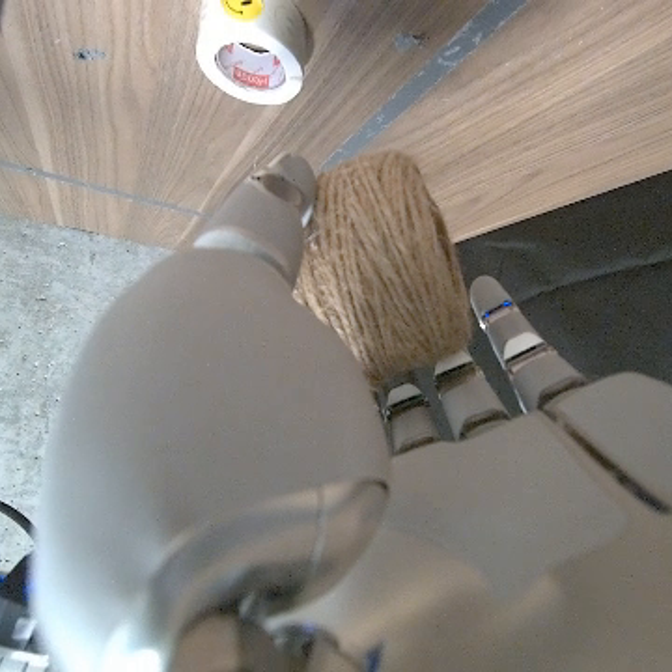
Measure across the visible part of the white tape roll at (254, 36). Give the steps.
Real size ≈ 6.8 cm
Edges: (196, 52), (308, 52)
Apparent size = 308 - 196 = 112 px
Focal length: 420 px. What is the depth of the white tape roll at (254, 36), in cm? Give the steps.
Distance from the camera = focal length · real size / apparent size = 420 · 6.8 / 112 = 25.5 cm
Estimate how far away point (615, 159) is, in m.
0.39
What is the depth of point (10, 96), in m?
0.35
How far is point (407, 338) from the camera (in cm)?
12.2
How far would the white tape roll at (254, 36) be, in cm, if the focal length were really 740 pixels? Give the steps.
Distance from the camera = focal length · real size / apparent size = 740 · 6.8 / 112 = 44.9 cm
